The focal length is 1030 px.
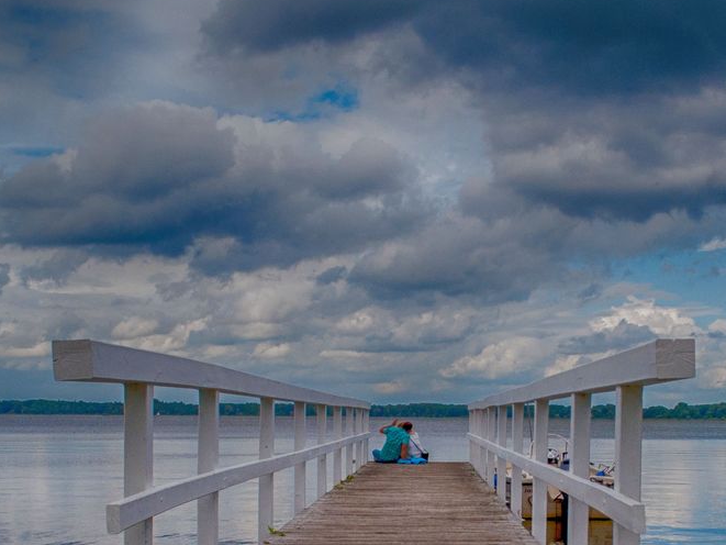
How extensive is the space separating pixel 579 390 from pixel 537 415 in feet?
7.70

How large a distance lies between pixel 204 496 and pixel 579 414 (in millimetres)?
2311

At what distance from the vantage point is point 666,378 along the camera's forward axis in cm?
410

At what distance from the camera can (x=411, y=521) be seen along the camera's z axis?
975 cm

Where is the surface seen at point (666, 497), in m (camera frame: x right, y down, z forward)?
(8.76, 6.50, 29.26)

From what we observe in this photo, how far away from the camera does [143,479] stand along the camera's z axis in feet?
16.2

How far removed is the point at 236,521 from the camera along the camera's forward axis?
22.2 m

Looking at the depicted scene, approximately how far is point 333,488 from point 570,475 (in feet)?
26.2

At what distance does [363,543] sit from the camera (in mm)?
8295

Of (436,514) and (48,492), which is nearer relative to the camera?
(436,514)

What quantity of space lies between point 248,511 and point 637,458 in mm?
20466

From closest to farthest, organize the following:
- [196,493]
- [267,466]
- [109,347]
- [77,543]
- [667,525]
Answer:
1. [109,347]
2. [196,493]
3. [267,466]
4. [77,543]
5. [667,525]

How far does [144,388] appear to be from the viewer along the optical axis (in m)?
4.96

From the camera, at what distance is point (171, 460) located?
157 feet

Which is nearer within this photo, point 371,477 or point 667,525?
point 371,477

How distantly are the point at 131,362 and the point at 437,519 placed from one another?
19.4 ft

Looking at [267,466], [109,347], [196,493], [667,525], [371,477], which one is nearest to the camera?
[109,347]

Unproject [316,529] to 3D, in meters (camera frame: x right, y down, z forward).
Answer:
(-0.41, 2.30, 9.18)

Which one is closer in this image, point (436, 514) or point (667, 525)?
point (436, 514)

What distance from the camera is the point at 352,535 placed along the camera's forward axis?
877 cm

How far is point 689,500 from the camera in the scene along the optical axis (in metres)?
28.3

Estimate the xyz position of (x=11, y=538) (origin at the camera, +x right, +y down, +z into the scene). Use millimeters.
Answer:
(-6764, 5141, 19997)

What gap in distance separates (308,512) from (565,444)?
2681cm
